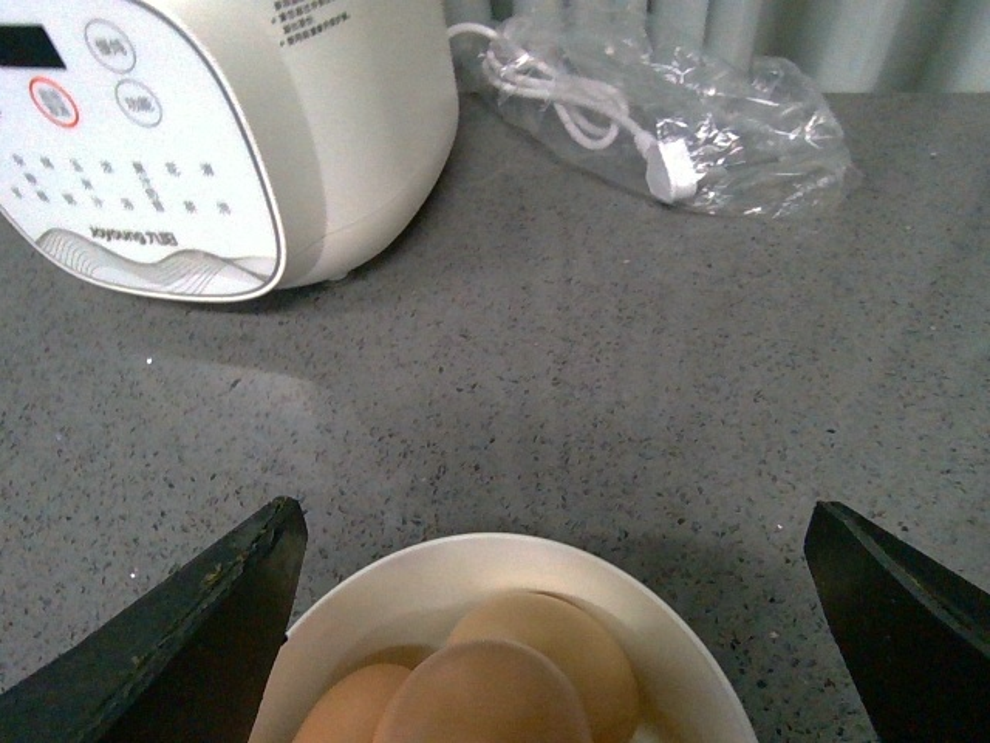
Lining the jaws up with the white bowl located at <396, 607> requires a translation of 3.5 cm left and 6.4 cm down.
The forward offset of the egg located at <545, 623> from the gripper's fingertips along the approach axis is 2.5 cm.
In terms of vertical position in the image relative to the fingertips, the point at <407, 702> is further down.
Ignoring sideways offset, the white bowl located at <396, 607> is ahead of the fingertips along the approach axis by 3.5 cm.
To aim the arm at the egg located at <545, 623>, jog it 0.4 cm right and 5.7 cm down.
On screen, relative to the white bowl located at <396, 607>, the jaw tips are higher.
